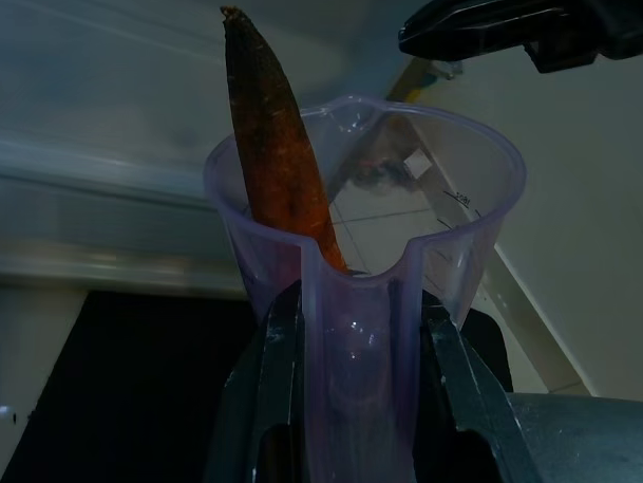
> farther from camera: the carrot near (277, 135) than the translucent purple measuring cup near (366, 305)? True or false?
true
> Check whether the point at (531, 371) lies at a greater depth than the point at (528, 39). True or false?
true
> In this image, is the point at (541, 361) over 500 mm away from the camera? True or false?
true
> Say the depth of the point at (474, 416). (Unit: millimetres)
65
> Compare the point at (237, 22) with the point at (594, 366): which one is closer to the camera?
point at (237, 22)
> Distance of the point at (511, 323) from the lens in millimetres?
982
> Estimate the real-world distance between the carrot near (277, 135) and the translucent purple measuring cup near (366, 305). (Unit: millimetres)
65
